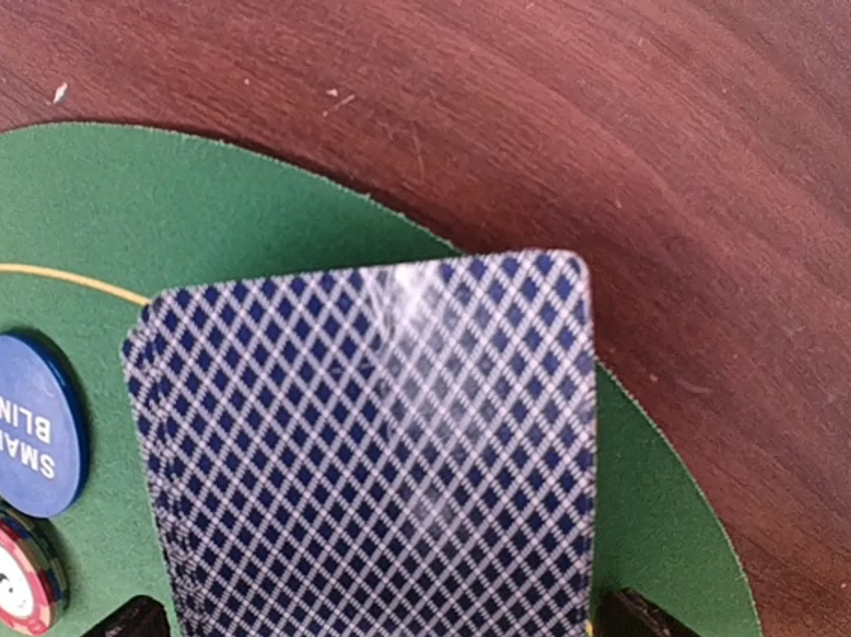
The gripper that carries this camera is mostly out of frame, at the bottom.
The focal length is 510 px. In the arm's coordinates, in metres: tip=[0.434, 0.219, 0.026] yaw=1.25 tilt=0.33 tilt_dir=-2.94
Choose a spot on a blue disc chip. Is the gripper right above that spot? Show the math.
Blue disc chip: at (23, 407)
Spot straight below the gripper: (384, 632)
Error right in the image ≈ -0.090 m
Error up in the image ≈ 0.043 m
Image right, in the arm's axes = (cos(yaw), sin(yaw)) = (cos(1.25), sin(1.25)) = (0.315, 0.949)
Image up, in the arm's axes = (-sin(yaw), cos(yaw)) = (-0.949, 0.315)
Move = error right × image right + error up × image up = -0.090 × (0.315, 0.949) + 0.043 × (-0.949, 0.315) = (-0.069, -0.072) m
New position = tip + move = (0.434, 0.219) + (-0.069, -0.072) = (0.365, 0.147) m
Distance to move = √((-0.069)² + (-0.072)²) = 0.100 m
Lined up (within 0.02 m)? 0.100 ≥ 0.02, so no
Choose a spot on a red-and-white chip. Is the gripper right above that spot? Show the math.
Red-and-white chip: at (5, 576)
Spot straight below the gripper: (384, 632)
Error right in the image ≈ -0.110 m
Error up in the image ≈ -0.007 m (measured parallel to the ground, though from here the point appears above the landing spot)
Image right, in the arm's axes = (cos(yaw), sin(yaw)) = (cos(1.25), sin(1.25)) = (0.315, 0.949)
Image up, in the arm's axes = (-sin(yaw), cos(yaw)) = (-0.949, 0.315)
Move = error right × image right + error up × image up = -0.110 × (0.315, 0.949) + (-0.007) × (-0.949, 0.315) = (-0.028, -0.107) m
New position = tip + move = (0.434, 0.219) + (-0.028, -0.107) = (0.406, 0.112) m
Distance to move = √((-0.028)² + (-0.107)²) = 0.111 m
Lined up (within 0.02 m)? 0.111 ≥ 0.02, so no
